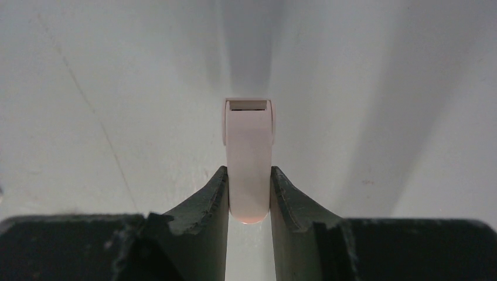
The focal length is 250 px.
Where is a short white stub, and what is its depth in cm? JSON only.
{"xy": [248, 134], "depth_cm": 12.5}
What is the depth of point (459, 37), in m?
0.183
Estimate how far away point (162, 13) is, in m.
0.152
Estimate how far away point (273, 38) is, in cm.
16.7
